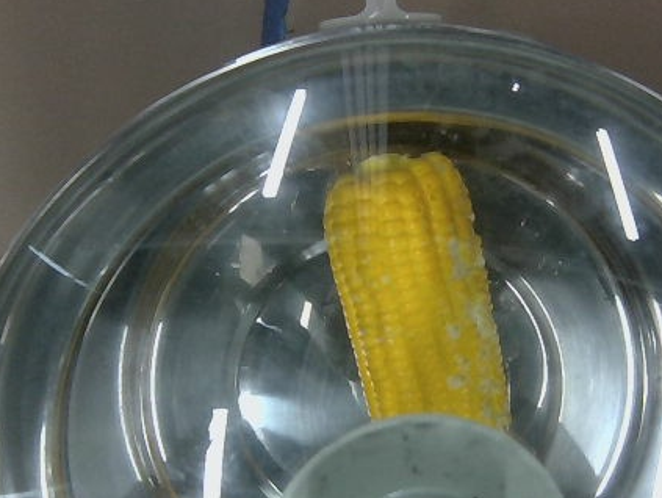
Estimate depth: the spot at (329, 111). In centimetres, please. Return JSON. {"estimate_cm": 20.6}
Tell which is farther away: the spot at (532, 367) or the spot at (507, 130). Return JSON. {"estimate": "spot at (532, 367)"}
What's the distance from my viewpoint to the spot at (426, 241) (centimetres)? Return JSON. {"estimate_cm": 22.5}
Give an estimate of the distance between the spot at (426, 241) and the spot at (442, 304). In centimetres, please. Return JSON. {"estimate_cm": 2.1}
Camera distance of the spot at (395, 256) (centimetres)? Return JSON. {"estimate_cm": 22.5}
